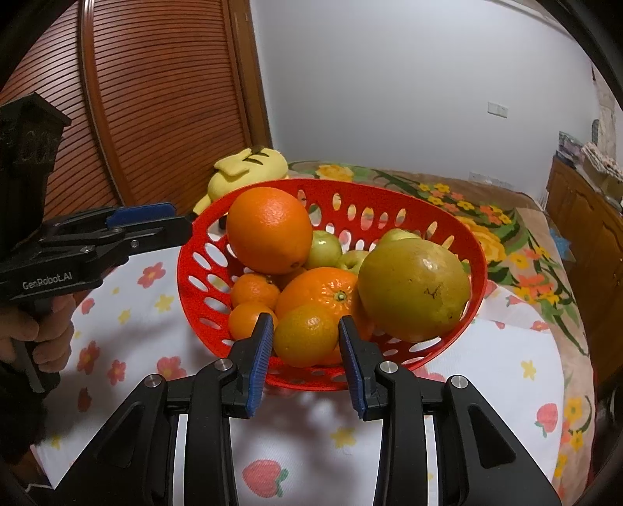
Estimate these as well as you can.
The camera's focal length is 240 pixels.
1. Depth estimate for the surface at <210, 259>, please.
It's 21.5 centimetres away.
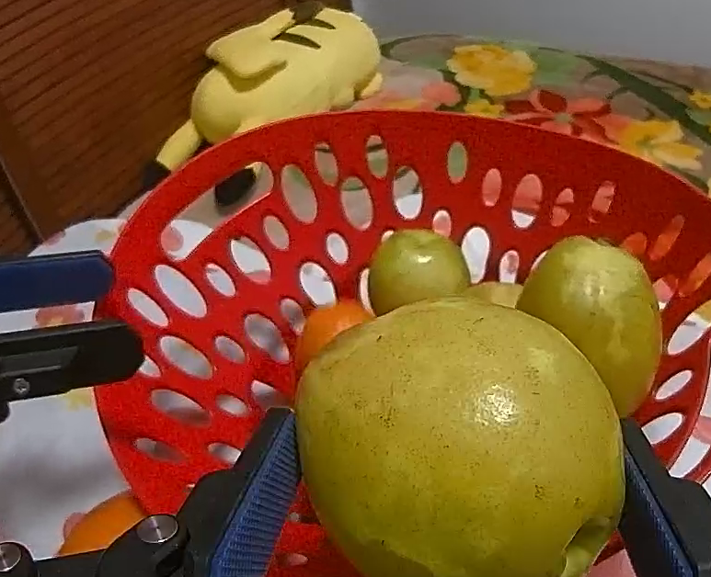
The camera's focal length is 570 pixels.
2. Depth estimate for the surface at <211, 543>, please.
It's 7.8 centimetres away.
